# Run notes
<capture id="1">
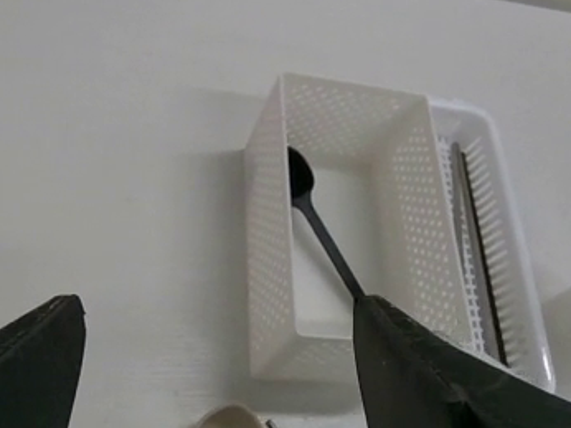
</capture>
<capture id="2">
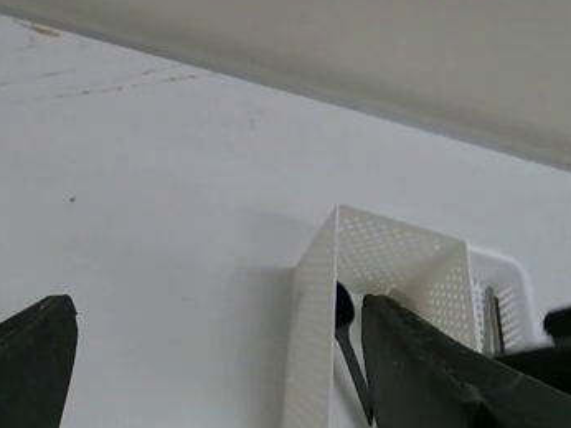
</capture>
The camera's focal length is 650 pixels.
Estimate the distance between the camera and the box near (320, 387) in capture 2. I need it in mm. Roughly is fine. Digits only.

442

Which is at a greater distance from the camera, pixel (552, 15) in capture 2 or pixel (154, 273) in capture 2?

pixel (552, 15) in capture 2

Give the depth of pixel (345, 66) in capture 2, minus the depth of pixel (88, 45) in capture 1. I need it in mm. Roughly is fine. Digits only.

211

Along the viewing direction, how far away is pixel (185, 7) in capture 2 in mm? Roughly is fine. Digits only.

695

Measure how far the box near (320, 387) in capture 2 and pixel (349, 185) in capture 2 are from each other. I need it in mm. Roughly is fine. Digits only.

290

